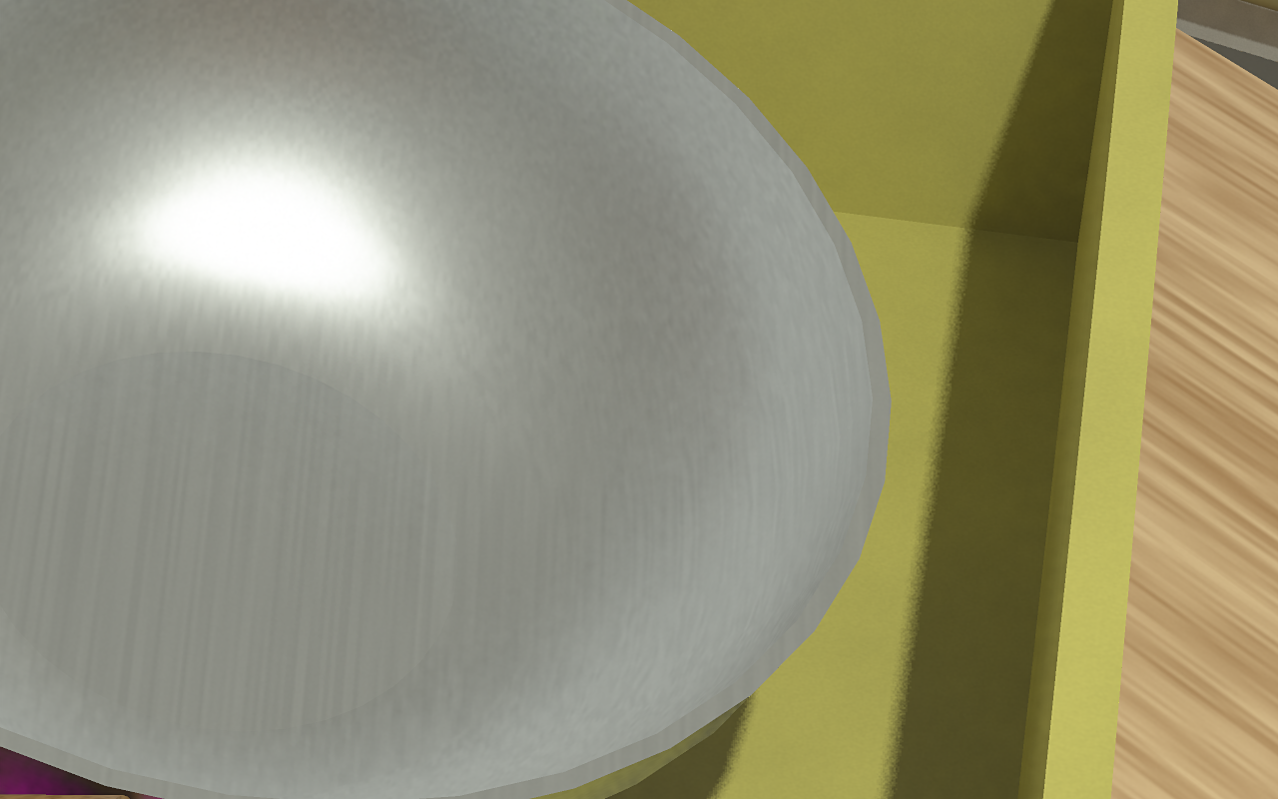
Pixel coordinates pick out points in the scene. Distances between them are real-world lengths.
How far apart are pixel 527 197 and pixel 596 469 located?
0.050 m

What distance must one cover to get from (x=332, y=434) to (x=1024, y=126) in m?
0.192

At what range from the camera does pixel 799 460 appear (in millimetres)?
676

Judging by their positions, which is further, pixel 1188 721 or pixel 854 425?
pixel 1188 721

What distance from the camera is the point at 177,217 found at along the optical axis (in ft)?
2.363

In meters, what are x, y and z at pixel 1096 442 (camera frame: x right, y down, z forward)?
(0.067, 0.006, 0.624)

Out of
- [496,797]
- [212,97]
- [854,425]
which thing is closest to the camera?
[496,797]

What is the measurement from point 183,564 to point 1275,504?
0.225 m

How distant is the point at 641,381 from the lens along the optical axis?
2.319 ft

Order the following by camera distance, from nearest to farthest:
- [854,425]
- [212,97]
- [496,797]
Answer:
[496,797]
[854,425]
[212,97]

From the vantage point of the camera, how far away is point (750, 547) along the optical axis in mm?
674

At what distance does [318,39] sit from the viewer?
2.368 ft

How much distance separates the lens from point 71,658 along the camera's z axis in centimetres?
66.5

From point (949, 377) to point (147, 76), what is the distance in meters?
0.182

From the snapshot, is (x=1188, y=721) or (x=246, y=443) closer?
(x=246, y=443)

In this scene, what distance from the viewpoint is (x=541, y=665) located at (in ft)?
2.228

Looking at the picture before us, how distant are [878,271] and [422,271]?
0.147 meters

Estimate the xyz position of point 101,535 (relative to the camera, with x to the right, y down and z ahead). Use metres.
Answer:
(-0.086, 0.022, 0.683)

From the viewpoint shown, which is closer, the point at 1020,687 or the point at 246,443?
the point at 246,443

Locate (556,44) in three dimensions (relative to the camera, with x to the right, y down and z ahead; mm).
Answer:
(-14, -59, 715)

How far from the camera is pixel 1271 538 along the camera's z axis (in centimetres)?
79.3

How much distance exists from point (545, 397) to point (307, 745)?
0.267 feet

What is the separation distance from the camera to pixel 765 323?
2.277 ft
